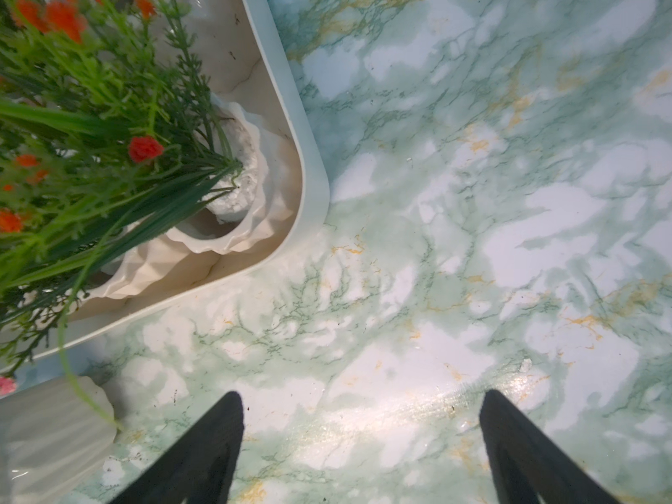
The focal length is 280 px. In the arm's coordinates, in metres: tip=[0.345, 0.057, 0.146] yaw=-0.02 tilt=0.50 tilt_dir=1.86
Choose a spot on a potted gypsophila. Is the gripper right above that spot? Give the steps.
Potted gypsophila: at (82, 144)
Going straight down, the gripper lands at: (384, 316)
Error right in the picture ≈ -0.099 m
Error up in the picture ≈ 0.085 m
Picture right, in the arm's axes = (cos(yaw), sin(yaw)) = (cos(-0.02), sin(-0.02)) = (1.000, -0.020)
Picture up, in the arm's axes = (-sin(yaw), cos(yaw)) = (0.020, 1.000)
Move = error right × picture right + error up × picture up = -0.099 × (1.000, -0.020) + 0.085 × (0.020, 1.000) = (-0.097, 0.087) m
Goal = tip + move = (0.345, 0.057) + (-0.097, 0.087) = (0.248, 0.144) m
Length of the move = √((-0.097)² + 0.087²) = 0.130 m
Lined up (within 0.02 m)? 0.130 ≥ 0.02, so no
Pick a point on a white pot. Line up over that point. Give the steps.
White pot: at (35, 439)
Going straight down, the gripper lands at: (384, 316)
Error right in the picture ≈ -0.245 m
Error up in the picture ≈ -0.077 m
Picture right, in the arm's axes = (cos(yaw), sin(yaw)) = (cos(-0.02), sin(-0.02)) = (1.000, -0.020)
Picture up, in the arm's axes = (-sin(yaw), cos(yaw)) = (0.020, 1.000)
Move = error right × picture right + error up × picture up = -0.245 × (1.000, -0.020) + (-0.077) × (0.020, 1.000) = (-0.247, -0.072) m
Goal = tip + move = (0.345, 0.057) + (-0.247, -0.072) = (0.098, -0.015) m
Length of the move = √((-0.247)² + (-0.072)²) = 0.257 m
Lined up already (within 0.02 m)? 0.257 ≥ 0.02, so no
